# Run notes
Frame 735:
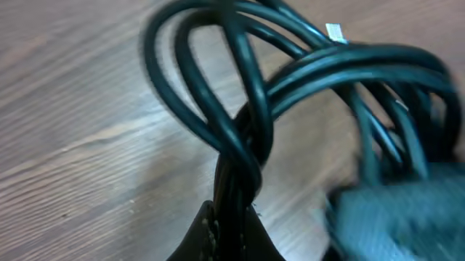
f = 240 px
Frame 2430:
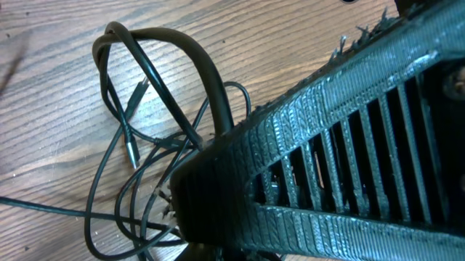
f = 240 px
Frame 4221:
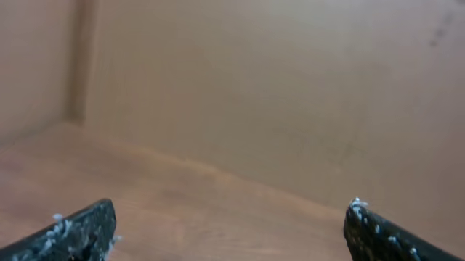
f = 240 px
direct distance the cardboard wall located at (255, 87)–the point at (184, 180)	32 centimeters
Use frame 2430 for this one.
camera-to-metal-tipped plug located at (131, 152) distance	24 centimeters
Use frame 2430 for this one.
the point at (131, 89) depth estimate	25 centimeters
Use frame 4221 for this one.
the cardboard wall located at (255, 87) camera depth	66 centimeters
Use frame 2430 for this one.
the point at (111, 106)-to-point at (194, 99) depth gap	4 centimeters
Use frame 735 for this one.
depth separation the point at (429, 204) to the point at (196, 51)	22 centimeters
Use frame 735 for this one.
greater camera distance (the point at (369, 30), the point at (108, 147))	the point at (369, 30)
